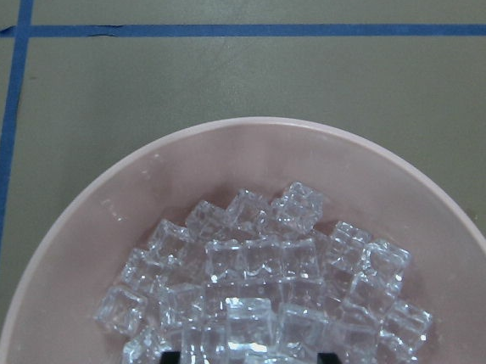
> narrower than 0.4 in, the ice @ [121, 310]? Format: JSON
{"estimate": false}
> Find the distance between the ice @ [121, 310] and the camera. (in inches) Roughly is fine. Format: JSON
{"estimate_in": 8}
